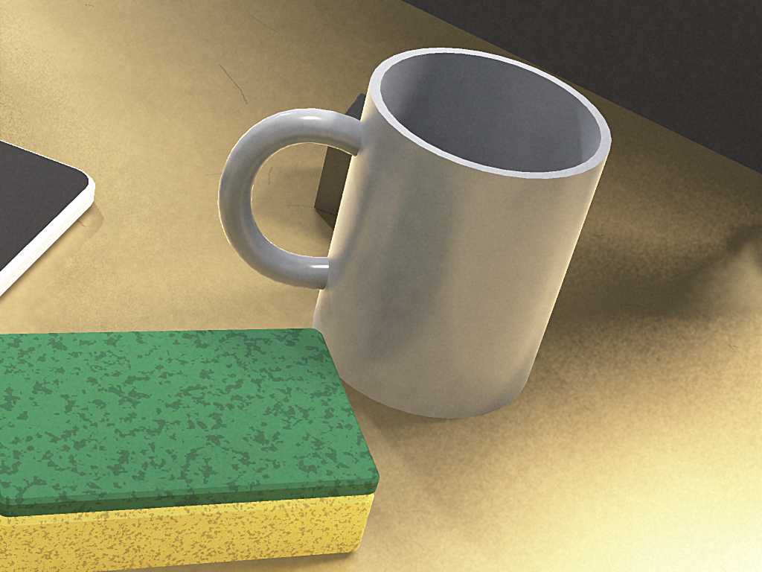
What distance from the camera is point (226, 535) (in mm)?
368

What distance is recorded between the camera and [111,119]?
537 millimetres

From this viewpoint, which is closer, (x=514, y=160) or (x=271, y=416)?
(x=271, y=416)

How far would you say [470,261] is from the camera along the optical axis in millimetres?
408

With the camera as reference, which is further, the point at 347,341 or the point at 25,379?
the point at 347,341

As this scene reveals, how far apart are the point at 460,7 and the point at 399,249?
1.431ft

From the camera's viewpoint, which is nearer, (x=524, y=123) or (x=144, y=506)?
(x=144, y=506)

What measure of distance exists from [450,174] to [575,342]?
11.6 centimetres

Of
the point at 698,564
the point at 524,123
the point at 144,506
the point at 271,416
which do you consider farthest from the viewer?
the point at 524,123

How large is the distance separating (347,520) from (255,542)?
0.02 meters

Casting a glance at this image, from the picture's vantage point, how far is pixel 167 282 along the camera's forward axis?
18.34 inches

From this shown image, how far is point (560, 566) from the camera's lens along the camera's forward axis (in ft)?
1.32

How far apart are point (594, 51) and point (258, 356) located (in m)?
0.44

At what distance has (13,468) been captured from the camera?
1.143 ft

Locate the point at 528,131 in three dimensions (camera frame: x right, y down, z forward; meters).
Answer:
(0.046, -0.048, 0.454)

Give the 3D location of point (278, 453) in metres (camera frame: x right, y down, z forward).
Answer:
(-0.026, 0.042, 0.372)

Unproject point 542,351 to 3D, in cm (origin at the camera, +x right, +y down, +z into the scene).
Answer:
(5.3, 2.1, 48.0)

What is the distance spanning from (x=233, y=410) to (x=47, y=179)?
140mm

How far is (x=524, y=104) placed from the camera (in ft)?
1.48

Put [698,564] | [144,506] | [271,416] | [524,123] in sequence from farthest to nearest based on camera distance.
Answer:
1. [524,123]
2. [698,564]
3. [271,416]
4. [144,506]

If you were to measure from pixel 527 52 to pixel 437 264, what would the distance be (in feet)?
1.39

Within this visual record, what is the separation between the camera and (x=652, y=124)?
628 mm

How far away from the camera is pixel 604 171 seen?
1.922 feet
